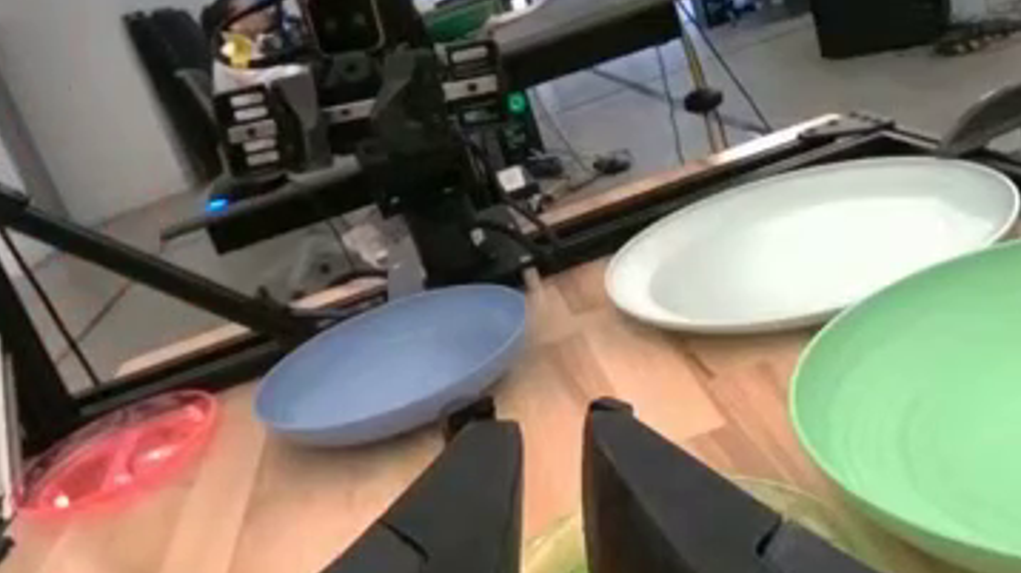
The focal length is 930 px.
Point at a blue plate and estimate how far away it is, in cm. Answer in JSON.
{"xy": [417, 354], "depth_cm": 66.3}
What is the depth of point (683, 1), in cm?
116.0
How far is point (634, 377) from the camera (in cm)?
54.1
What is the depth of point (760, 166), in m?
0.813
